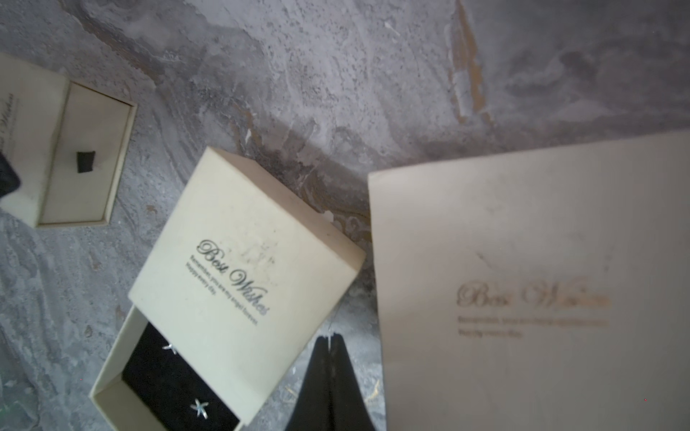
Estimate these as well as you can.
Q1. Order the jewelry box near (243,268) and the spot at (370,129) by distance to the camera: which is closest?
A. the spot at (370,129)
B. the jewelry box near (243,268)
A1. B

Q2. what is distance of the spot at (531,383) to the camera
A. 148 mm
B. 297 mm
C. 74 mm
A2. C

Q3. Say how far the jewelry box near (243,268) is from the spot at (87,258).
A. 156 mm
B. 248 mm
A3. A

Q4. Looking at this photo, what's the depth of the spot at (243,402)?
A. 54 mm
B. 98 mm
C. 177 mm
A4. B

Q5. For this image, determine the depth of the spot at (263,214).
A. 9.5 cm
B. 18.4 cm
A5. A

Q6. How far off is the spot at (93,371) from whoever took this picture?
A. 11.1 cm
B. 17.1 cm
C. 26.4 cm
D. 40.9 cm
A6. B

